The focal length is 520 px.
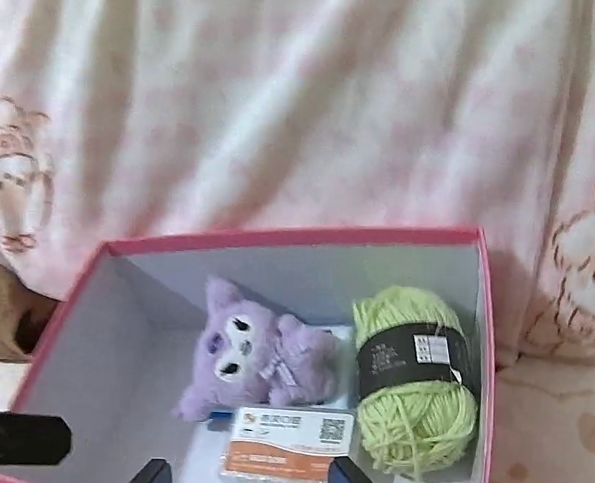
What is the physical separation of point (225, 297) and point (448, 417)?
0.180 m

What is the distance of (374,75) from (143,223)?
0.208 m

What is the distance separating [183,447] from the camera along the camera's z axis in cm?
36.1

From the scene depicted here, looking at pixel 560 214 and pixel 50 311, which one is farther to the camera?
pixel 50 311

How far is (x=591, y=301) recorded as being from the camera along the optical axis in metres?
0.316

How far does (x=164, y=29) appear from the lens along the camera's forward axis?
1.117 ft

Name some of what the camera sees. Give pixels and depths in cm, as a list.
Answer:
- big pink pillow (325, 78): 33.0 cm

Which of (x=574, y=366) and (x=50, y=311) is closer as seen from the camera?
(x=574, y=366)

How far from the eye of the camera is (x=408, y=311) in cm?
32.3

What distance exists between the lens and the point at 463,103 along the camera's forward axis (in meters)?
0.312

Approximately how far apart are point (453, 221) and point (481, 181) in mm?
33

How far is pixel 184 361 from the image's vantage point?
42.2cm

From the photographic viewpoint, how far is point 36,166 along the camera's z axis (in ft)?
1.285

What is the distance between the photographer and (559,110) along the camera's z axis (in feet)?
0.955

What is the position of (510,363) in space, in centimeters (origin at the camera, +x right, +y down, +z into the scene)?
(16.0, 8.4, 36.1)

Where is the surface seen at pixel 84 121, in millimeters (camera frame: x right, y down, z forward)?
(-156, -96, 366)

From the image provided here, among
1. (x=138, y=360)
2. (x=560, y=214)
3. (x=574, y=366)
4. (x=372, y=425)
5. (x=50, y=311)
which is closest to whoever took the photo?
(x=372, y=425)

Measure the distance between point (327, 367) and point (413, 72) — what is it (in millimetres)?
204
